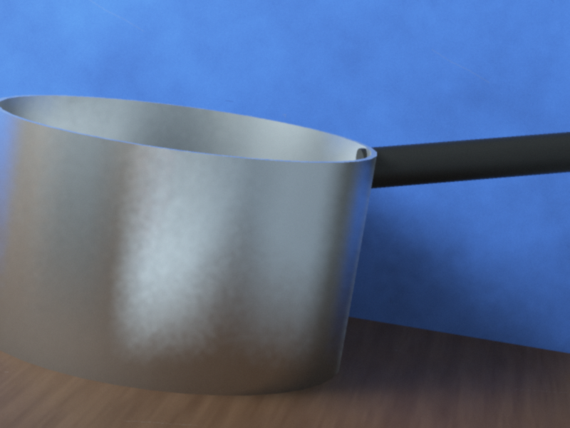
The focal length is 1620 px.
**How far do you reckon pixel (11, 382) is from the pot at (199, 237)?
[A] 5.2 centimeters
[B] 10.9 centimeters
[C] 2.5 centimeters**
[B]

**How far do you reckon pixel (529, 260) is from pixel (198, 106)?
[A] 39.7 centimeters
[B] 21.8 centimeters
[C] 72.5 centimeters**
[B]

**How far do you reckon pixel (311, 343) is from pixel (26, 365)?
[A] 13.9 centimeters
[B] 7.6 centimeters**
[A]

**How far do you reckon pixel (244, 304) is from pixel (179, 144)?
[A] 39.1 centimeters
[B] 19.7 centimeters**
[B]

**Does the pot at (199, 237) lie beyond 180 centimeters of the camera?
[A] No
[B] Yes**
[A]

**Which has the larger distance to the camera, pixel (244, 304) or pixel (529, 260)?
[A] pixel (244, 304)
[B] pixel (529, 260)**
[B]

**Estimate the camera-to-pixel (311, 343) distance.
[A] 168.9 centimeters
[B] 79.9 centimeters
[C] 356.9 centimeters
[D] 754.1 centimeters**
[B]

